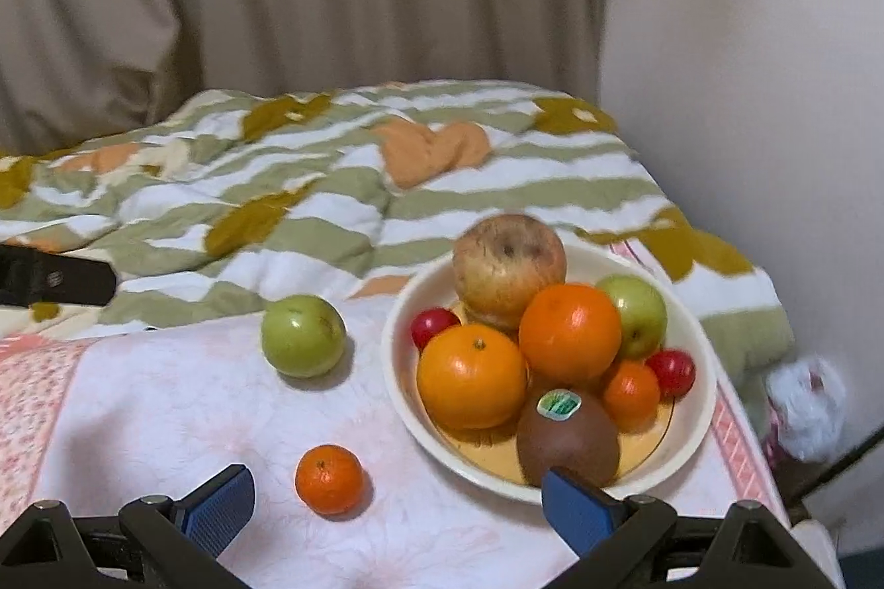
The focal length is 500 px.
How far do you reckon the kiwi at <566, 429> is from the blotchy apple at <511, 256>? 10.8 cm.
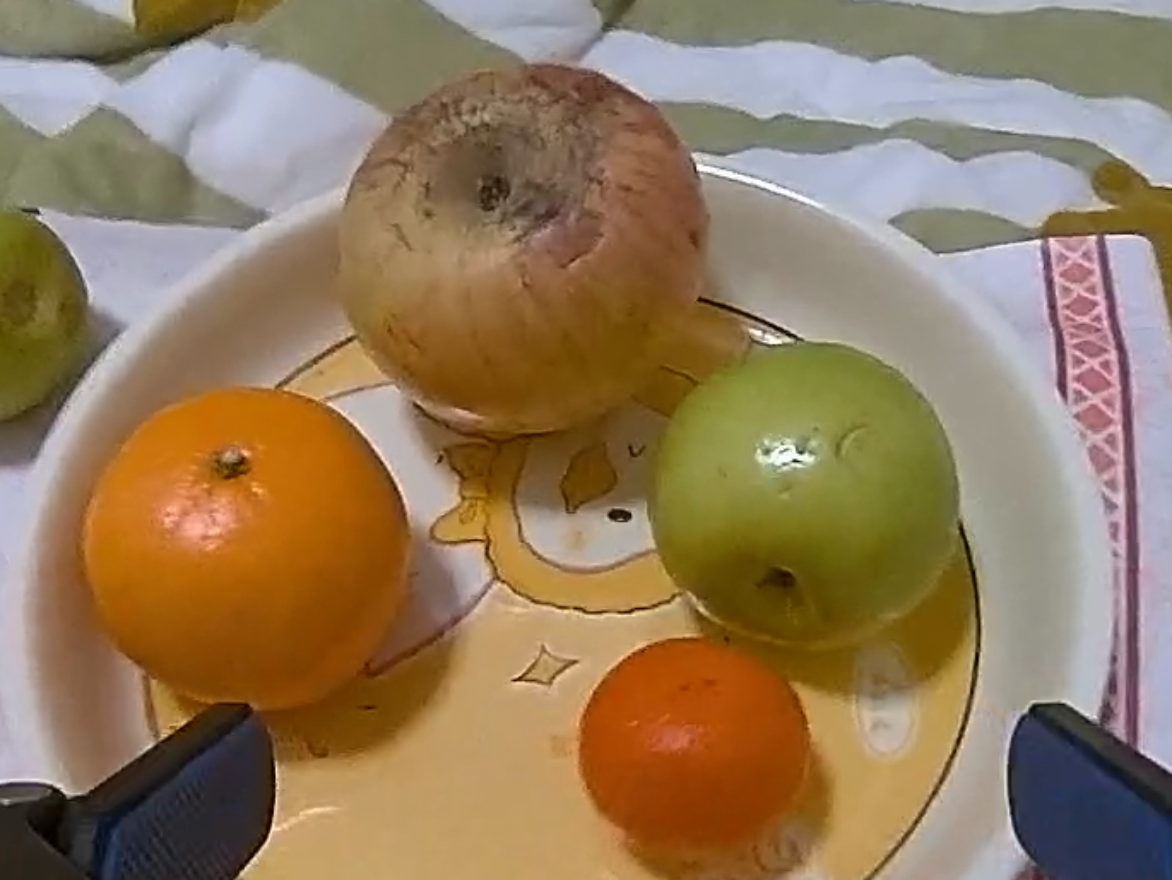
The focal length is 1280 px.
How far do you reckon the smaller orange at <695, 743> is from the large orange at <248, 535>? 7.9 cm.
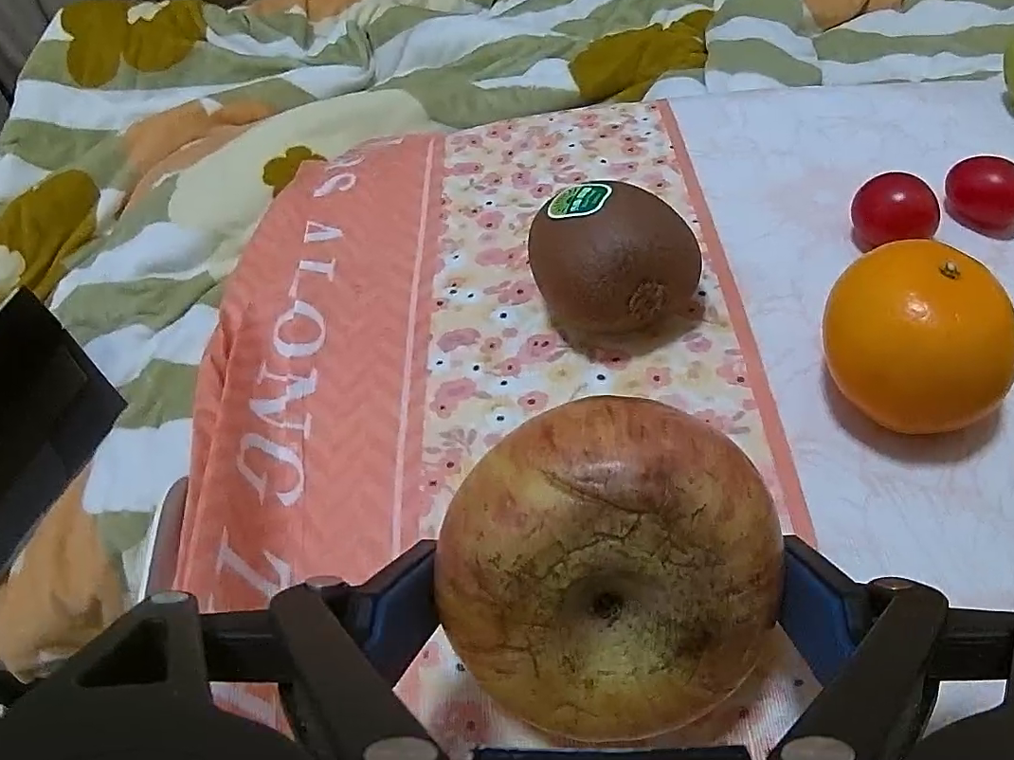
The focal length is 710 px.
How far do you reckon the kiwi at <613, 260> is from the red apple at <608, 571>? 11.7 cm.
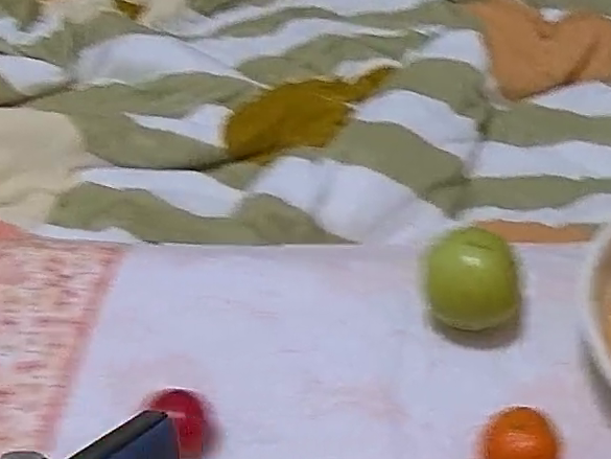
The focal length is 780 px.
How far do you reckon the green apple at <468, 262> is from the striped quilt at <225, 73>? 62.0 cm.
